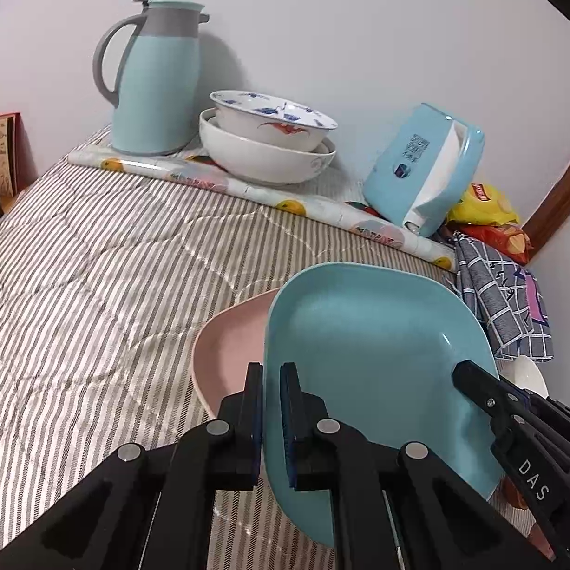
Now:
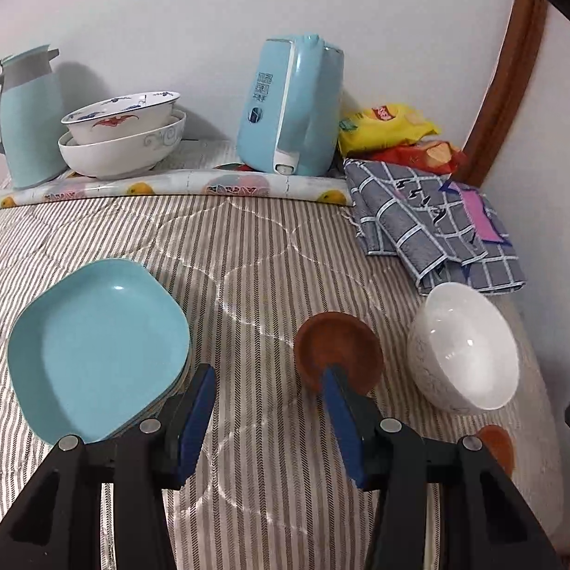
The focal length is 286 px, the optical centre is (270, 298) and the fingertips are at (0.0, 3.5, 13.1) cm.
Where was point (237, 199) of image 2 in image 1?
[374, 244]
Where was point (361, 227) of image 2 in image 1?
[462, 294]
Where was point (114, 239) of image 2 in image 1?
[274, 253]
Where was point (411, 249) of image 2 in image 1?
[501, 325]
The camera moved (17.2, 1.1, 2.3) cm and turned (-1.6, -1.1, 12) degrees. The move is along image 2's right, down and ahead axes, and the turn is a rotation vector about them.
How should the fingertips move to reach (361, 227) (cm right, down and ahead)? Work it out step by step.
Same point in image 1: (462, 294)
Lens distortion: too large to triangulate
Depth by eye ~ 32.4 cm
Right of the camera ~ 11.0 cm
Down from the camera ~ -8.6 cm
From the fingertips = (right, down, depth) - fingertips = (11.0, -8.6, 32.4) - (0.0, 3.5, 13.1) = (11.0, -12.1, 19.3) cm
Between the fingers? no
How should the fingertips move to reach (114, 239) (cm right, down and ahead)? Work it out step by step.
Same point in image 1: (274, 253)
Lens distortion: too large to triangulate
Depth by eye ~ 28.0 cm
Right of the camera ~ -17.3 cm
Down from the camera ~ -6.7 cm
From the fingertips = (right, down, depth) - fingertips = (-17.3, -6.7, 28.0) - (0.0, 3.5, 13.1) = (-17.3, -10.2, 14.9) cm
Between the fingers? no
